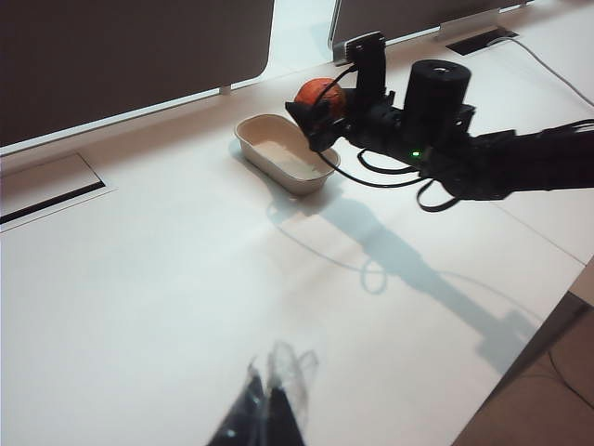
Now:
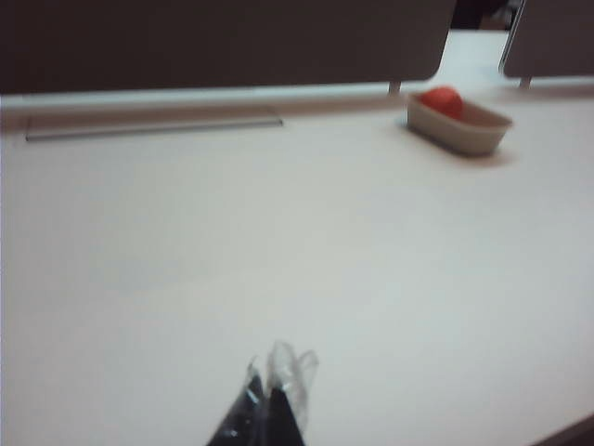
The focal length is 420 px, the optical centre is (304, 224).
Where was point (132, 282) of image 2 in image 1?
out of view
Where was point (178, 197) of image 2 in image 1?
out of view
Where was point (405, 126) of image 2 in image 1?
[239, 156]
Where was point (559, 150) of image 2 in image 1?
[380, 165]
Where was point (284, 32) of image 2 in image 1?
[78, 68]
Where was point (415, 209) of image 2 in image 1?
[255, 297]
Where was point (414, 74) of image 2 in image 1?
[242, 76]
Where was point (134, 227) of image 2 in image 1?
out of view
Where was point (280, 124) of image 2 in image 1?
[99, 183]
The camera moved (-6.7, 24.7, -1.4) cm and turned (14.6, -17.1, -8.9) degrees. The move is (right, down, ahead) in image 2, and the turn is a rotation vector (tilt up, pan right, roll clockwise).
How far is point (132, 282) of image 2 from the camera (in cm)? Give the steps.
Same point in image 1: out of view, so can't triangulate
Depth ≈ 36.8 cm
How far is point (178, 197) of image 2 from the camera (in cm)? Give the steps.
Same point in image 1: out of view, so can't triangulate
Depth ≈ 49.1 cm
